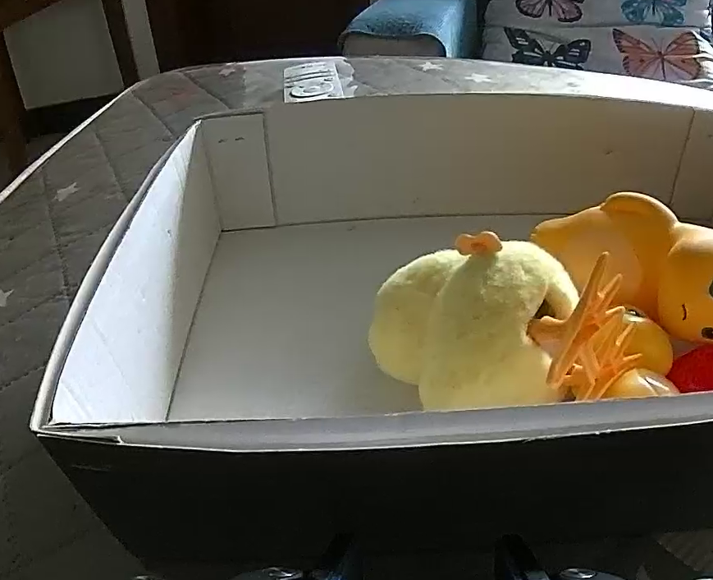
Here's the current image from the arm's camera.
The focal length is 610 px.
Query: Work out which of the spot at column 593, row 186 and the spot at column 615, row 352 is closer to the camera.
A. the spot at column 593, row 186 B. the spot at column 615, row 352
Result: B.
Query: camera to the spot at column 105, row 464 distance pls
A. 1.4 cm B. 13.9 cm C. 6.5 cm D. 3.0 cm
Result: B.
Query: Between the spot at column 417, row 168 and the spot at column 674, row 555, which is nearer the lens?
A. the spot at column 674, row 555 B. the spot at column 417, row 168
Result: A.
Query: What's the camera's distance to the spot at column 711, row 19?
A. 87.0 cm B. 142.2 cm C. 53.3 cm
Result: B.
Query: i need the depth for the spot at column 345, row 403
A. 38.4 cm B. 22.2 cm
Result: B.
Query: Between the spot at column 674, row 555 and the spot at column 345, row 403, how far is it?
A. 24.5 cm B. 12.8 cm C. 46.8 cm
Result: B.
Query: I want to know how far the spot at column 593, row 186 is from the spot at column 105, row 464.
A. 25.9 cm B. 52.5 cm
Result: A.
